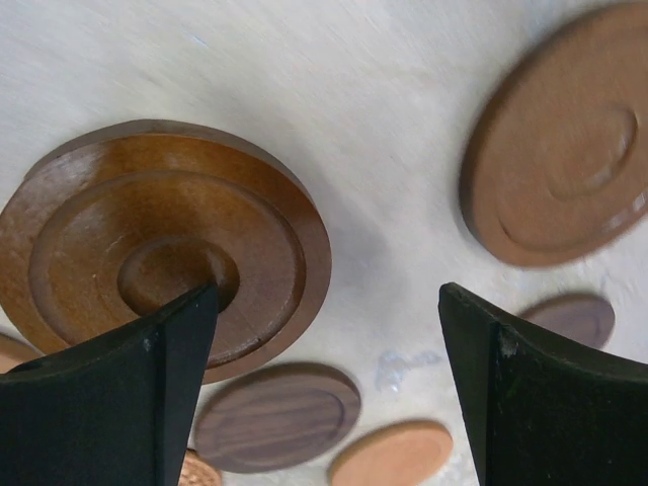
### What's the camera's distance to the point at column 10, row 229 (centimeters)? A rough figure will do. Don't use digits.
Eleven centimetres

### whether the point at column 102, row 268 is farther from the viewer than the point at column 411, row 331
No

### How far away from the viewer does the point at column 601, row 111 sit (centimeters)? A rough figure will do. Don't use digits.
Fifteen centimetres

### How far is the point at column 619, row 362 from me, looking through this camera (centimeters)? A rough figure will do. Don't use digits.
Seven centimetres

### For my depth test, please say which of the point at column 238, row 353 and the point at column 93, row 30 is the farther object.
The point at column 238, row 353

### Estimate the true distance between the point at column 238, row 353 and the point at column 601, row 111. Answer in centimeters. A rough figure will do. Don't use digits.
Seventeen centimetres

